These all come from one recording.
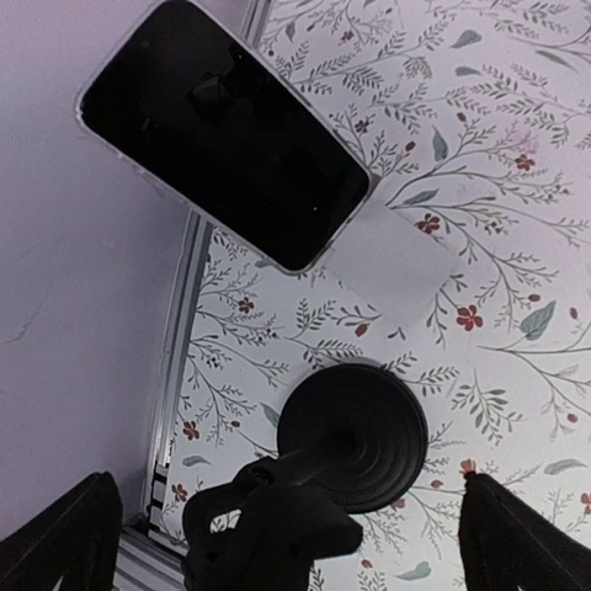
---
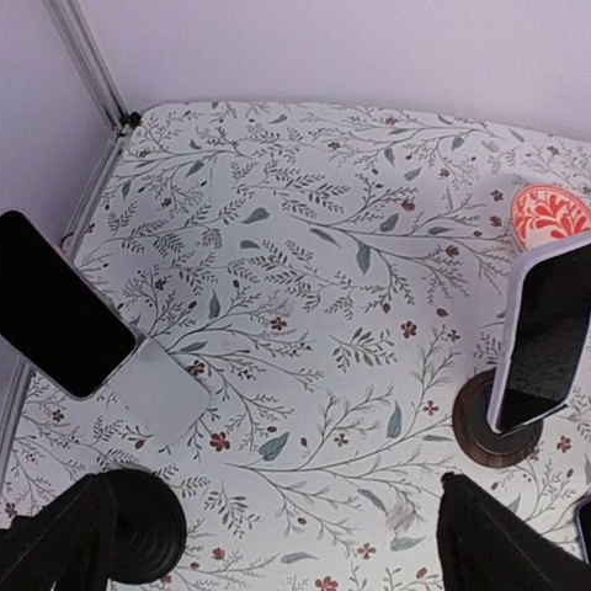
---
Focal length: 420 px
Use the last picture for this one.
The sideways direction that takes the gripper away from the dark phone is right.
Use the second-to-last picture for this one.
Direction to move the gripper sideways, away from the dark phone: right.
